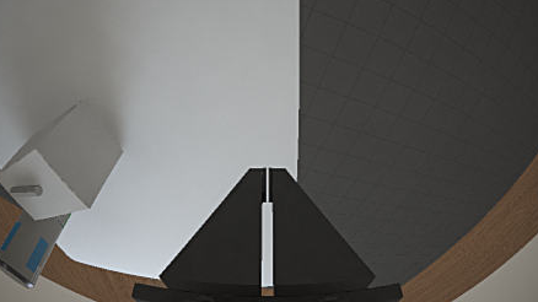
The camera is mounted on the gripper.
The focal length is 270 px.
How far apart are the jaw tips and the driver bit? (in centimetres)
19.9 cm.

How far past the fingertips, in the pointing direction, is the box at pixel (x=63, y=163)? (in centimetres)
1.8 cm.

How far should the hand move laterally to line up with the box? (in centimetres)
14.9 cm to the left.

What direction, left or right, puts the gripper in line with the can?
Left.

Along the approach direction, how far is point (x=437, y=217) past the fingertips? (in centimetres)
7.6 cm.

